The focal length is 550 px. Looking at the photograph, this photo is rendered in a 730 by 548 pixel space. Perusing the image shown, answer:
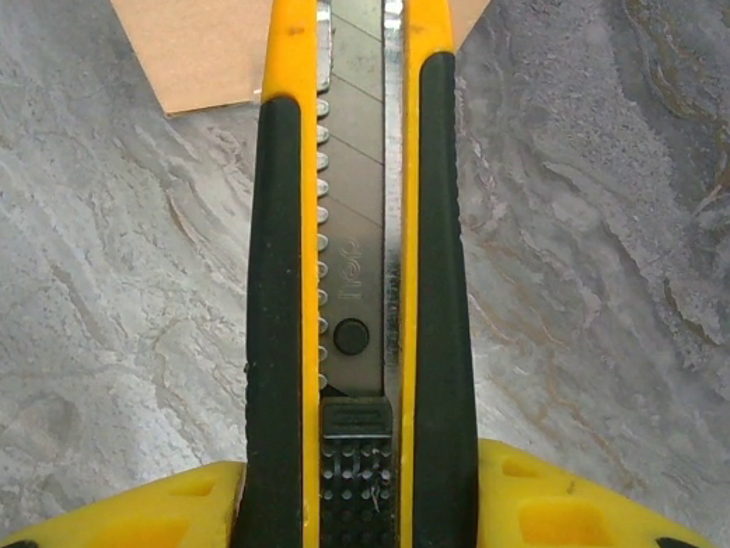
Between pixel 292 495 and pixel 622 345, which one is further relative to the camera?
pixel 622 345

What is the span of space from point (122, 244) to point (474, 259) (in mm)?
162

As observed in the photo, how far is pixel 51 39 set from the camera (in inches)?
9.76

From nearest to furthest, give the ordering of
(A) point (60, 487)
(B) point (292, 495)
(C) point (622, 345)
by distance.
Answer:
(B) point (292, 495) < (A) point (60, 487) < (C) point (622, 345)

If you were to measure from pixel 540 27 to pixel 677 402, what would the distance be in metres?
0.195

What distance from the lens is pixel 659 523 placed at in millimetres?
66

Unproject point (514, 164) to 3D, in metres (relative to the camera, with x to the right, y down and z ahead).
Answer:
(0.072, -0.053, 0.268)

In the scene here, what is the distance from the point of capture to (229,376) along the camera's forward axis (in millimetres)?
241

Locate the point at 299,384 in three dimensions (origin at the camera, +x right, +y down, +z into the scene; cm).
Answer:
(-0.9, 1.5, 7.3)

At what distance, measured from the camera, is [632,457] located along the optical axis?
259mm

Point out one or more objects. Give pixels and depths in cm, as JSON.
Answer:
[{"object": "utility knife", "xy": [356, 356], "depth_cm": 8.4}]

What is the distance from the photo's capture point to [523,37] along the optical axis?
276 mm

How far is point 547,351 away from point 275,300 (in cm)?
21.2

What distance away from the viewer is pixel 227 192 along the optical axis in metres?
0.250

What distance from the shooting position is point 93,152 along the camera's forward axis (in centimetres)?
24.5

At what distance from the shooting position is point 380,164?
0.085 m

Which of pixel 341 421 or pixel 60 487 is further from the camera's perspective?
pixel 60 487

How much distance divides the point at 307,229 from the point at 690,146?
272 mm
